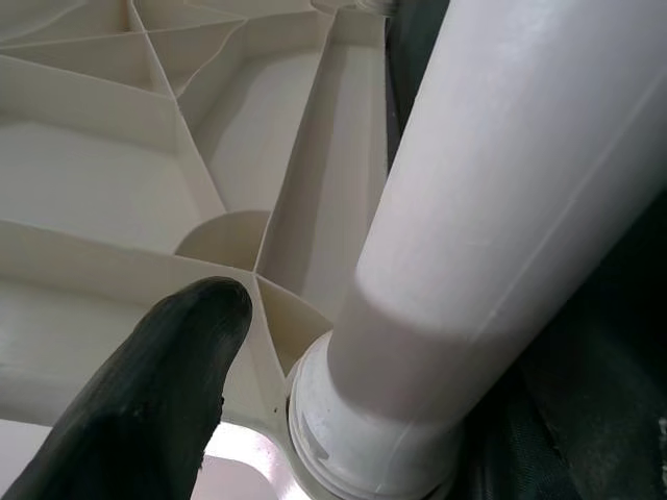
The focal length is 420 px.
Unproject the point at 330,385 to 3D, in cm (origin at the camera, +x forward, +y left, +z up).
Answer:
(8.5, 0.1, -2.8)

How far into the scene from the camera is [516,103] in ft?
0.17

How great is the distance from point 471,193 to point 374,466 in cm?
5.6

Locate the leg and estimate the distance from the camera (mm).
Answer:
(521, 208), 54 mm

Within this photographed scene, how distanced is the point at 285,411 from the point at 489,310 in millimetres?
64

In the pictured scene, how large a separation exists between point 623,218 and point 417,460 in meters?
0.06

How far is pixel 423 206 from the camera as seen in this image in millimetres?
61

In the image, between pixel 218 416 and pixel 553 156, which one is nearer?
pixel 553 156

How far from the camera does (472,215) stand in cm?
5.7

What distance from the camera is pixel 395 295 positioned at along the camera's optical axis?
0.214 ft

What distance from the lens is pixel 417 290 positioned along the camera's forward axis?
0.205ft

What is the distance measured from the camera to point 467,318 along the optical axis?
6.1 cm

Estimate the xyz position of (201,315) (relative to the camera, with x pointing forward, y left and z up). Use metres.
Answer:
(0.076, 0.024, -0.013)

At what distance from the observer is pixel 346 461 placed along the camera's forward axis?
0.273 ft

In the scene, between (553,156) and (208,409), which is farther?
(208,409)

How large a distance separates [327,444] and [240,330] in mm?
29

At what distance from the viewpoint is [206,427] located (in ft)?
0.24

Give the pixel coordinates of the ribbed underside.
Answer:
(137, 156)
